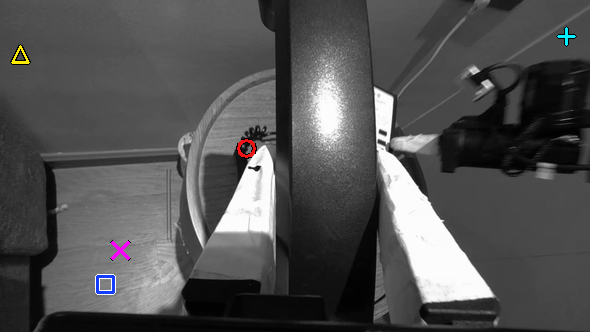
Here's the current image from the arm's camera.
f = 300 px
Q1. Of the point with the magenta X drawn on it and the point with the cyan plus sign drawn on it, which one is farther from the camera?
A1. The point with the magenta X drawn on it.

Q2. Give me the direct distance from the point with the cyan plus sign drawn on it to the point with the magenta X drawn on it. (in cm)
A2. 121.7 centimetres.

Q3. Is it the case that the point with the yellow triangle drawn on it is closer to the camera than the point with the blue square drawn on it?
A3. Yes.

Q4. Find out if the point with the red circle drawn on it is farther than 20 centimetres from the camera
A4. Yes.

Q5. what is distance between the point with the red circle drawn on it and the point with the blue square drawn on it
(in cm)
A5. 64.0 centimetres.

